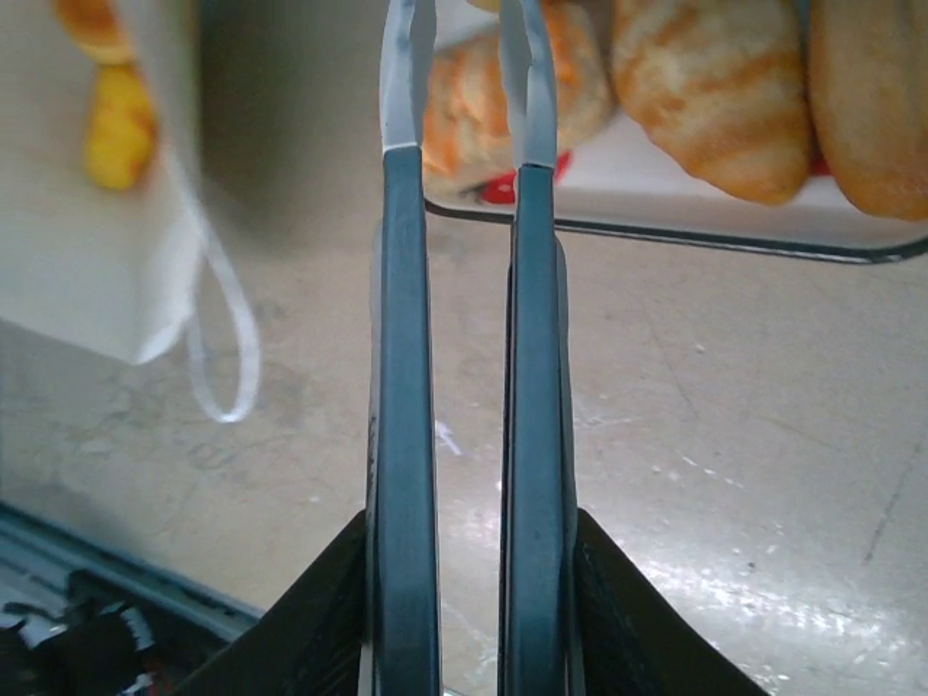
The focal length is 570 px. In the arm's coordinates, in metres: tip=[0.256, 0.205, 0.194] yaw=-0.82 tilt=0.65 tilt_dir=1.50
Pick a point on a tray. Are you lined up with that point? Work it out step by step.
Tray: pixel (619, 187)
Spot straight below the gripper: (473, 538)
Error right in the picture ≈ -0.019 m, after correcting for the viewing angle (in raw pixels, the point is right of the landing spot)
Error up in the picture ≈ 0.101 m
Picture right, in the arm's axes = (cos(yaw), sin(yaw)) = (cos(-0.82), sin(-0.82)) = (0.682, -0.731)
Picture up, in the arm's axes = (-sin(yaw), cos(yaw)) = (0.731, 0.682)
Move = error right · picture right + error up · picture up = -0.019 · (0.682, -0.731) + 0.101 · (0.731, 0.682) = (0.061, 0.083) m
Goal = tip + move = (0.256, 0.205) + (0.061, 0.083) = (0.317, 0.288) m
Distance to move = √(0.061² + 0.083²) = 0.103 m
Lined up (within 0.02 m)? 0.103 ≥ 0.02, so no
